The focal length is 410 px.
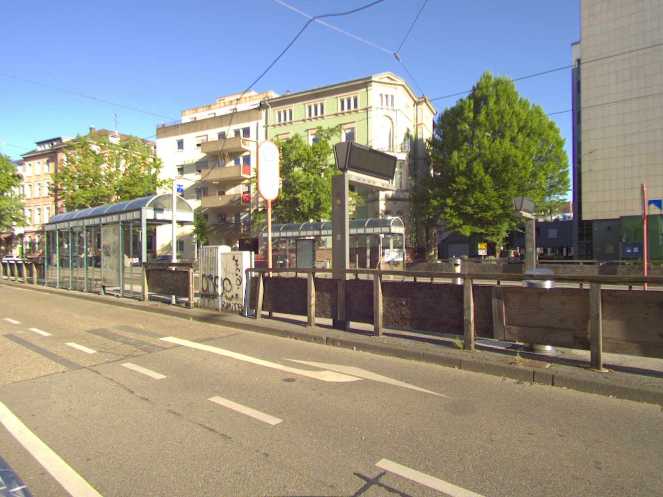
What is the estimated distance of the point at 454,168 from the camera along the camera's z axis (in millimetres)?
30281

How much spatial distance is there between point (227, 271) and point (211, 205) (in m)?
34.3

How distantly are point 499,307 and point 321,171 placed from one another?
29711mm

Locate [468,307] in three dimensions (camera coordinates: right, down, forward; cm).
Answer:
(182, 76, 562)

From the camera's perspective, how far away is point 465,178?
29549 millimetres

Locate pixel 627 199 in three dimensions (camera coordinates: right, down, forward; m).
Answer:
(22.73, -3.69, 32.96)

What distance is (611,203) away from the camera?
1321 inches

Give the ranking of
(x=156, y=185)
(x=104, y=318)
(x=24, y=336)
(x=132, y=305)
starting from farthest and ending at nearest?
(x=156, y=185), (x=132, y=305), (x=104, y=318), (x=24, y=336)

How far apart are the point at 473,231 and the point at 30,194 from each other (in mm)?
61976

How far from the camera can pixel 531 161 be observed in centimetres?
2934

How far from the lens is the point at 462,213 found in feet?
112

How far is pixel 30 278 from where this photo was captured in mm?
17919

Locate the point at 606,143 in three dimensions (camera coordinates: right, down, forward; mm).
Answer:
(21760, -8114, 33769)

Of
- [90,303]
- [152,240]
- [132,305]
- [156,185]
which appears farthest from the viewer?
[152,240]

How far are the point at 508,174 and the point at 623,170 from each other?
37.9ft

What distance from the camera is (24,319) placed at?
360 inches

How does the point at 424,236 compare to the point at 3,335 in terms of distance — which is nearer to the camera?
the point at 3,335

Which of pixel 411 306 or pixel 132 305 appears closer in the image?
pixel 411 306

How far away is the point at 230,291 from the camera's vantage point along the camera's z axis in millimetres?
8938

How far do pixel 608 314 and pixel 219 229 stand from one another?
3902 centimetres

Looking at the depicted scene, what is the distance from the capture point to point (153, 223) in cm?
1286

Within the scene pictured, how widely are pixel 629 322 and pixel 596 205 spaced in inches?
1371

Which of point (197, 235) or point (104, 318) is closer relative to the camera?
point (104, 318)
